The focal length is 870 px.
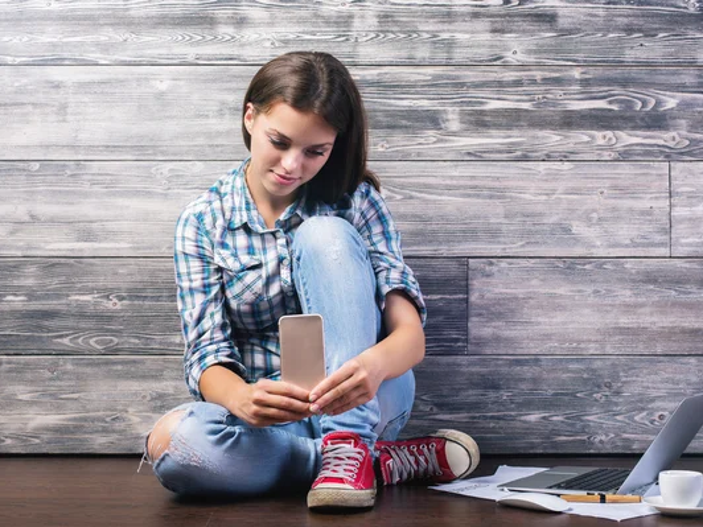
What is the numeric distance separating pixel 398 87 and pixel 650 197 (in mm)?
634

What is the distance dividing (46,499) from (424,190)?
102cm

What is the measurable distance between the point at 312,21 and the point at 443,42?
0.30m

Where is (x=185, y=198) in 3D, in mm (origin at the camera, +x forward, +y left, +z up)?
(1981, 376, 147)

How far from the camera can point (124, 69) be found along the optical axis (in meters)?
1.98

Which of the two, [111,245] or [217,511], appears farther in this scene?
[111,245]

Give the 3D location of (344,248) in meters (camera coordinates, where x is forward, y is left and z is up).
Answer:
(1.43, 0.01, 0.02)

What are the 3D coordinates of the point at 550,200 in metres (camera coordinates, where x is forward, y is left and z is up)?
(1.99, -0.46, 0.15)

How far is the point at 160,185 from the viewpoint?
199cm

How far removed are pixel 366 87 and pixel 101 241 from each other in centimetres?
70

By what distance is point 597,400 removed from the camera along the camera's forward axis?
1961 millimetres

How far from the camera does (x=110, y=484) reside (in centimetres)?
163

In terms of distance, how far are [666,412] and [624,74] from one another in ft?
2.56

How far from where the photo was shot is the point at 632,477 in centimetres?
135

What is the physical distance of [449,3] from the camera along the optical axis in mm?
1983

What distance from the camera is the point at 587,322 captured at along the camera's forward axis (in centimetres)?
198

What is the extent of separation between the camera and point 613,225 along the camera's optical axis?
1987 millimetres

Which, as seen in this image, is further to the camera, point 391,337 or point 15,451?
point 15,451

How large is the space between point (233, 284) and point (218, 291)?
0.10 ft

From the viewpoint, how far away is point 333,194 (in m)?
1.63
